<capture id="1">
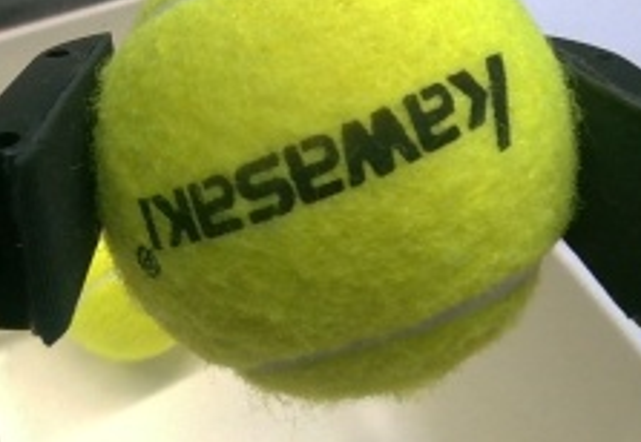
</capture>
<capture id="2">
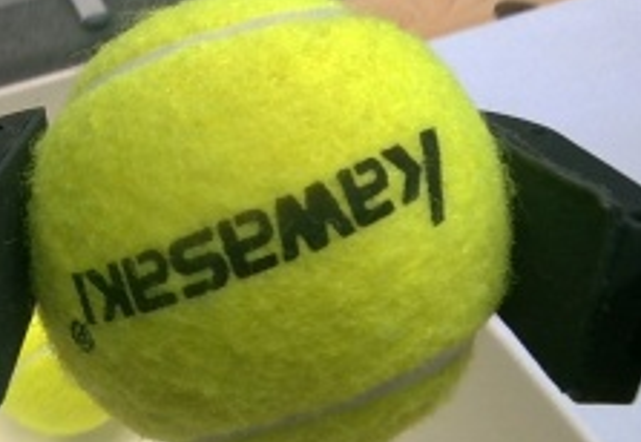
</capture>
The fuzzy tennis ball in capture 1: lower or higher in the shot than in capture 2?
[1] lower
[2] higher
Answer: 2
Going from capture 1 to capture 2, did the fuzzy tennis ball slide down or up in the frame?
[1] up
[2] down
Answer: 2
